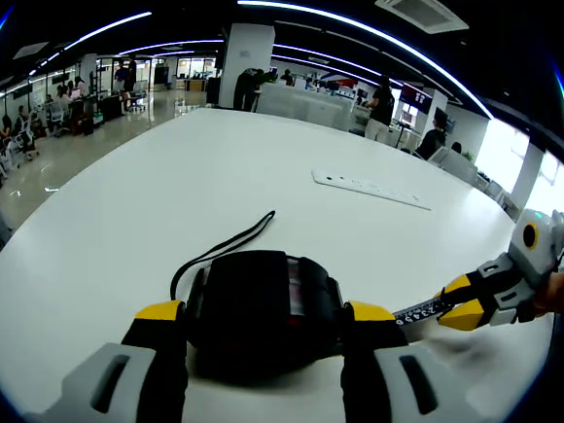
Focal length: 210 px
### Need depth of the spot at pixel 354,314 from the camera.
1. 8.7 cm
2. 13.9 cm
1

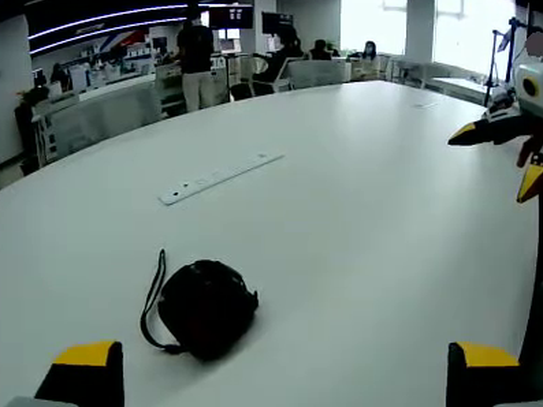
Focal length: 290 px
### Need depth of the spot at pixel 432,175 from the camera.
1. 57.1 cm
2. 94.6 cm
1

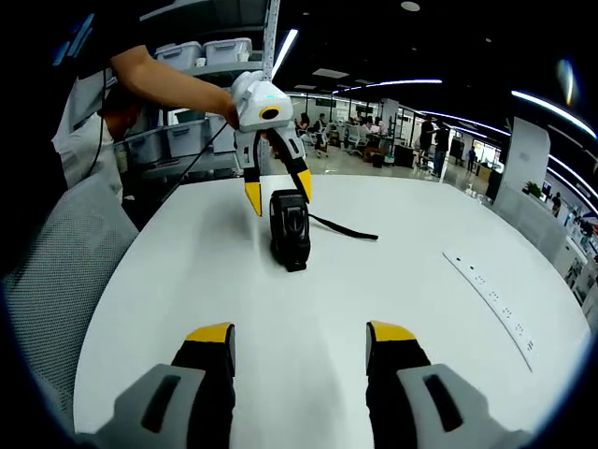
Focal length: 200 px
### Need depth of the spot at pixel 372,207 from the camera.
1. 185.4 cm
2. 71.1 cm
3. 44.0 cm
4. 114.8 cm
3

